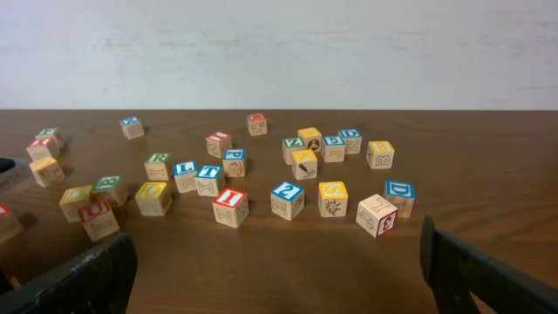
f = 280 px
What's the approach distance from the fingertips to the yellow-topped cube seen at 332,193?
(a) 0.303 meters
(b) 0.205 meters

b

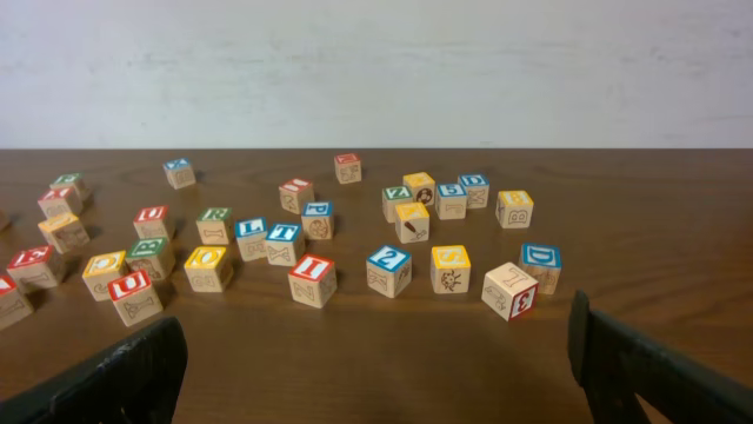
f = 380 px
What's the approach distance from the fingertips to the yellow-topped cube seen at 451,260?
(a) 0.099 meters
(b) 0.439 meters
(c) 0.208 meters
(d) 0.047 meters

c

